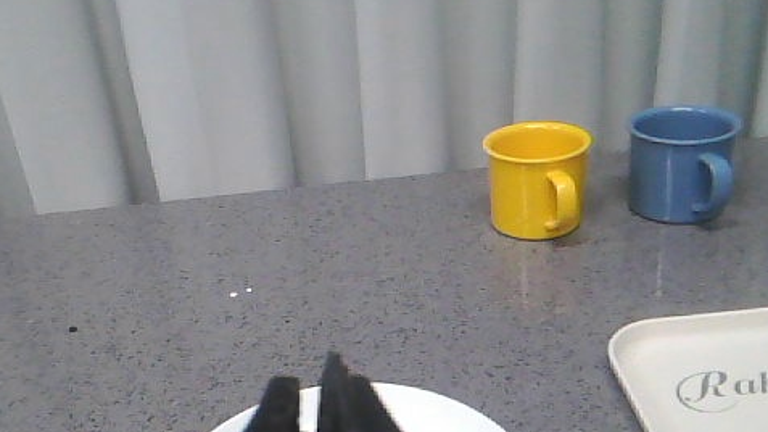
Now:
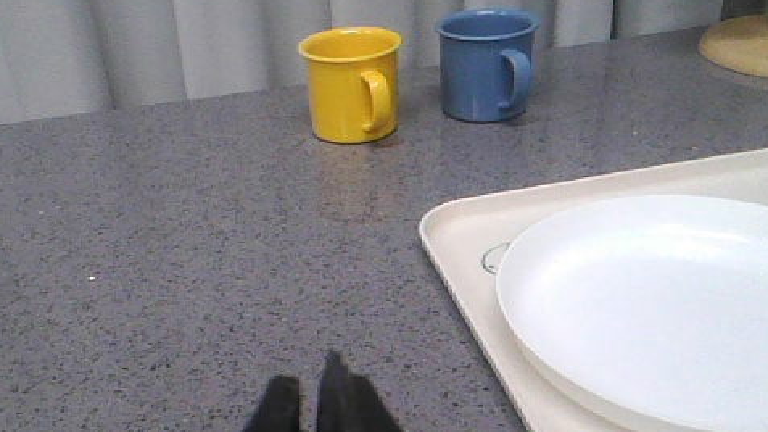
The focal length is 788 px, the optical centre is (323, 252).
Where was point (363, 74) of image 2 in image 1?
[548, 175]
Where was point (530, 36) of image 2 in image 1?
[732, 139]
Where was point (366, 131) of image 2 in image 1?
[548, 229]
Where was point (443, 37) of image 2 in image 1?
[635, 137]
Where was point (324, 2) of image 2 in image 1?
[507, 88]
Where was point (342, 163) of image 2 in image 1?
[522, 261]
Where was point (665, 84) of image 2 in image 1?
out of view
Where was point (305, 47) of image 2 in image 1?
[488, 143]
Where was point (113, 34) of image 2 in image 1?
[302, 118]
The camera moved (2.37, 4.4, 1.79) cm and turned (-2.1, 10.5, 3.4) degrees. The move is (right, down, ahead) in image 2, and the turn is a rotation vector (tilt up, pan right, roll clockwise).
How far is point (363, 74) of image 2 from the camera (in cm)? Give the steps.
In image 1: (548, 175)
Lens distortion: small
With the camera's turn undone = (548, 175) rotated by (2.1, -10.5, -3.4) degrees = (393, 140)
Parallax in y = 140 − 74 = 66 px
Pixels from centre = 140 − 252 = -112 px
Depth = (focal length × move down − pixels from centre × move ahead) ÷ parallax = (788 × 4.4 − (-112) × 1.79) ÷ 66 = (3467.2 − (-200.48)) ÷ 66 = 3667.68 ÷ 66 = 55.6 cm
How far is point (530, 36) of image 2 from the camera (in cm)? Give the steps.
In image 1: (732, 139)
Lens distortion: small
With the camera's turn undone = (732, 139) rotated by (2.1, -10.5, -3.4) degrees = (557, 100)
Parallax in y = 100 − 36 = 64 px
Pixels from centre = 100 − 252 = -152 px
Depth = (focal length × move down − pixels from centre × move ahead) ÷ parallax = (788 × 4.4 − (-152) × 1.79) ÷ 64 = (3467.2 − (-272.08)) ÷ 64 = 3739.28 ÷ 64 = 58.4 cm
